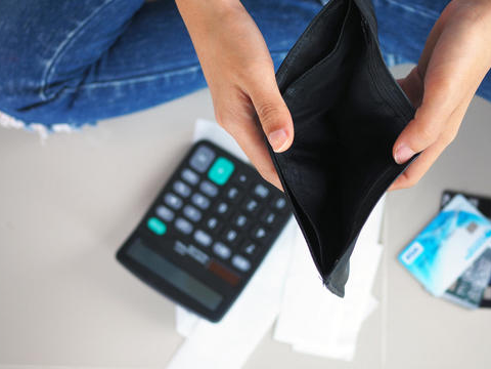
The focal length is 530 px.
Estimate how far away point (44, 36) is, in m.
0.450
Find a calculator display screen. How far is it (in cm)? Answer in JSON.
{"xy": [174, 275], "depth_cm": 49.8}
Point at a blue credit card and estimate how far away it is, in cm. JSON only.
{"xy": [448, 245], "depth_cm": 51.1}
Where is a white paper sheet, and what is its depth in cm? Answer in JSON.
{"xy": [323, 308], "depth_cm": 51.2}
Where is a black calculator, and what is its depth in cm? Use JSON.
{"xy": [206, 231], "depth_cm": 50.0}
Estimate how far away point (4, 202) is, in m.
0.528
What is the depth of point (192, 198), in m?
0.504
